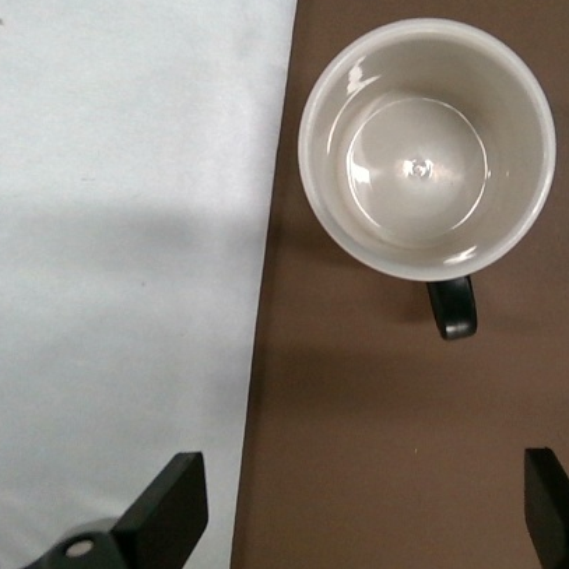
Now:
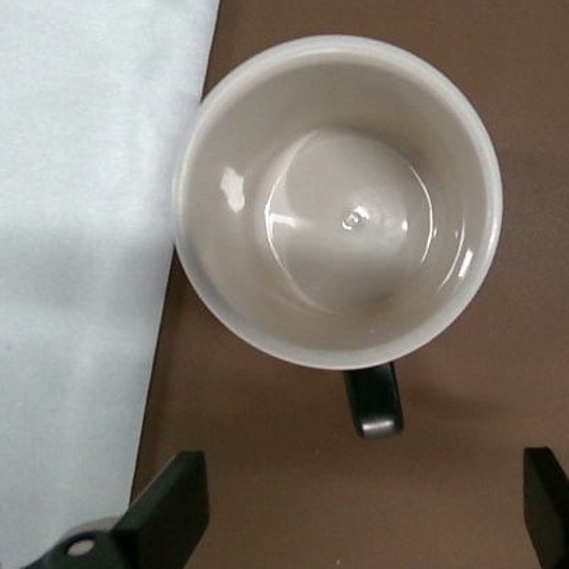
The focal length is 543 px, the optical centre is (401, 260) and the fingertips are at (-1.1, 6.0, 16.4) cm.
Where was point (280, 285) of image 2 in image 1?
[361, 225]
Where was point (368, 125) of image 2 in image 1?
[431, 87]
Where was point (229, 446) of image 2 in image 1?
[319, 370]
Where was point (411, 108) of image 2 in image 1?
[476, 73]
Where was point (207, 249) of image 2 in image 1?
[326, 192]
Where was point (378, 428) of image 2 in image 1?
[457, 330]
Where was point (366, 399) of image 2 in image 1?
[450, 304]
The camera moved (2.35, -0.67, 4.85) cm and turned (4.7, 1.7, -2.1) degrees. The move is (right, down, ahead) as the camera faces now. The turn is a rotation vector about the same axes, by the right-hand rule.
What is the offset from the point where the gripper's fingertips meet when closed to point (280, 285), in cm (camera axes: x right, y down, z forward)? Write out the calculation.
Match in image 1: (361, 225)
Lens distortion: small
With the camera's turn undone = (361, 225) rotated by (-4.7, -1.7, 2.1) degrees = (345, 268)
Shift in x = 345 - 280 = 65 px
Pixels from centre = 345 - 401 = -56 px
Depth = (focal length * move right - pixels from centre * move ahead) / shift = (543 * 2.35 - (-56) * 4.85) / 65 = (1276.05 - (-271.6)) / 65 = 1547.65 / 65 = 23.8 cm
Right of the camera = (x - centre x) * depth / focal length = (280 - 401) * 23.8 / 543 = -5.3 cm
Down from the camera = (y - centre y) * depth / focal length = (285 - 260) * 23.8 / 543 = 1.1 cm
From the fingertips = (right, down, depth) - fingertips = (-5.3, 1.1, 23.8) - (-1.1, 6.0, 16.4) = (-4.2, -4.9, 7.4) cm
Between the fingers? no
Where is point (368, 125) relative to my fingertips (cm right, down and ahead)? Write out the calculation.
Match in image 1: (431, 87)
Lens distortion: small
With the camera's turn undone = (431, 87) rotated by (-4.7, -1.7, 2.1) degrees = (420, 136)
Shift in x = 420 - 368 = 52 px
Pixels from centre = 420 - 401 = 19 px
Depth = (focal length * move right - pixels from centre * move ahead) / shift = (543 * 2.35 - 19 * 4.85) / 52 = (1276.05 - 92.15) / 52 = 1183.9 / 52 = 22.8 cm
Right of the camera = (x - centre x) * depth / focal length = (368 - 401) * 22.8 / 543 = -1.4 cm
Down from the camera = (y - centre y) * depth / focal length = (125 - 260) * 22.8 / 543 = -5.7 cm
From the fingertips = (right, down, depth) - fingertips = (-1.4, -5.7, 22.8) - (-1.1, 6.0, 16.4) = (-0.3, -11.7, 6.4) cm
Between the fingers? no
